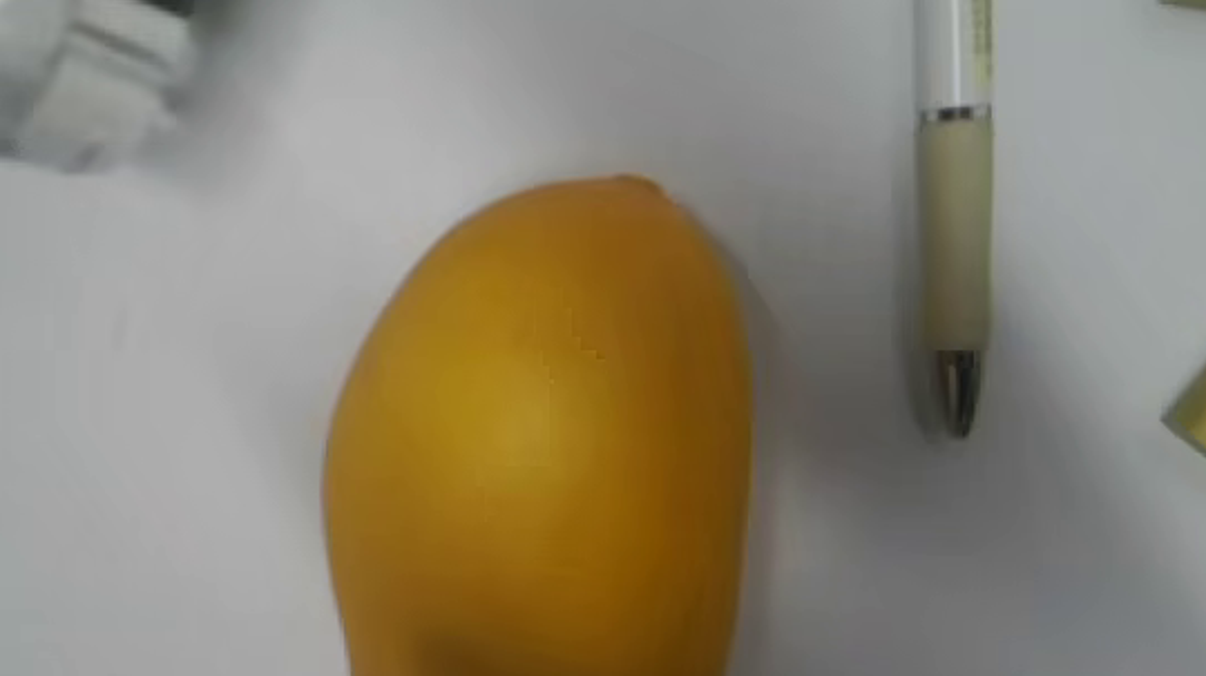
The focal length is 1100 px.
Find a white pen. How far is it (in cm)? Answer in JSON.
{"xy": [954, 284], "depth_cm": 19.0}
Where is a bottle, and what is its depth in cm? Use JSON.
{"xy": [61, 81], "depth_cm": 15.3}
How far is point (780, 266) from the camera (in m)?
0.198
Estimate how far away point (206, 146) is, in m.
0.194
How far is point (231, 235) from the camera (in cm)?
19.7
